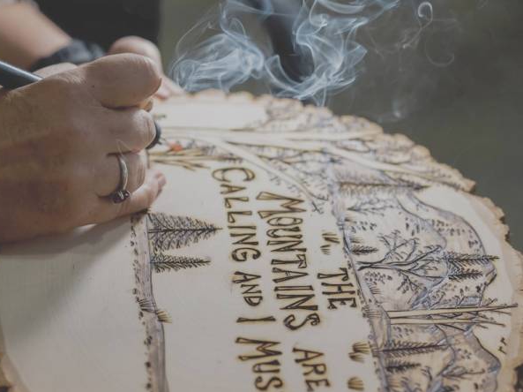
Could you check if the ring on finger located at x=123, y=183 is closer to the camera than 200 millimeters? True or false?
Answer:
False.
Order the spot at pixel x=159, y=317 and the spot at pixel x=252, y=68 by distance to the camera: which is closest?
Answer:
spot at pixel x=159, y=317
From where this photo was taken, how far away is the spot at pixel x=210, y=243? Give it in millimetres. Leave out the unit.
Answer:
460
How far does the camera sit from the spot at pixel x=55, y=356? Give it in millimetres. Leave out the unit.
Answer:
414
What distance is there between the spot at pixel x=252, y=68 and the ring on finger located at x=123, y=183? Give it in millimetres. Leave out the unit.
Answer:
189
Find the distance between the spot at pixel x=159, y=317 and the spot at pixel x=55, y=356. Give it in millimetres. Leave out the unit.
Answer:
45
